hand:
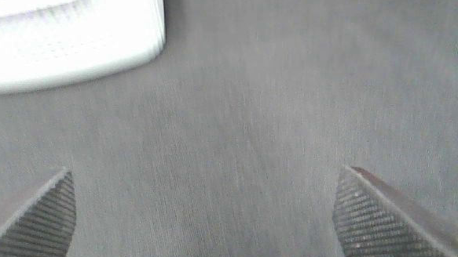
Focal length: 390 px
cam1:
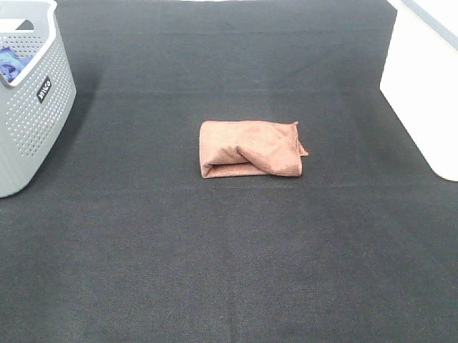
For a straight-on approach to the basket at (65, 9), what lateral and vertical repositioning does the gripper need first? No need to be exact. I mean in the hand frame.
Shift it 12 cm left and 2 cm up.
